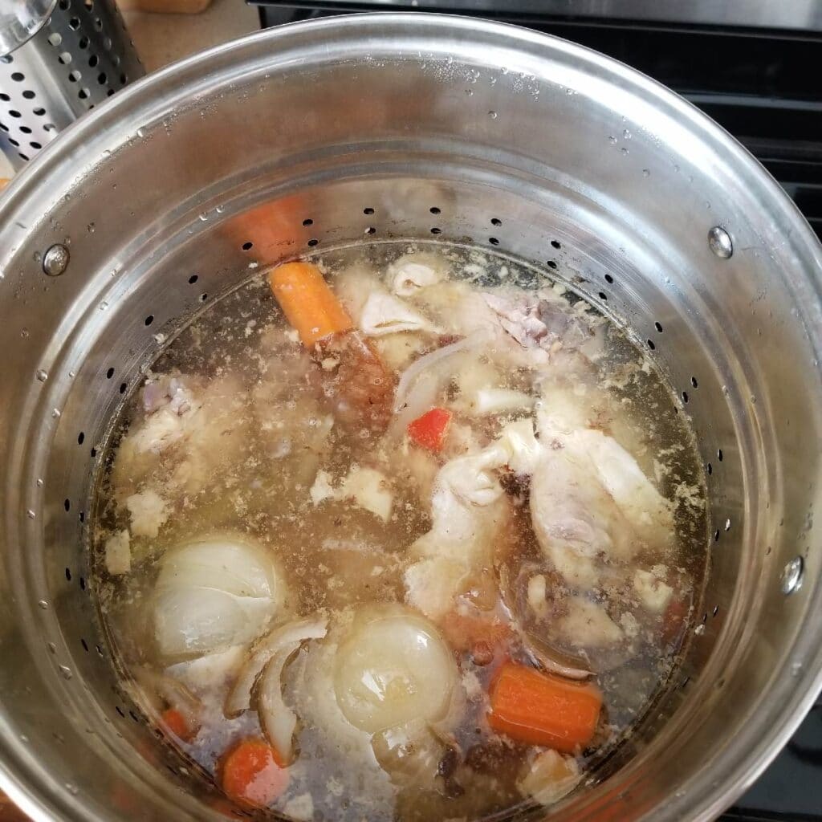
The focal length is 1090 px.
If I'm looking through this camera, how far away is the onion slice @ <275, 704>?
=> 46.9 centimeters
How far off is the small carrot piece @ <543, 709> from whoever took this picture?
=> 46.6 centimeters
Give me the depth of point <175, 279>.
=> 53.3 centimeters
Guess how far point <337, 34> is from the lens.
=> 47.0 centimeters
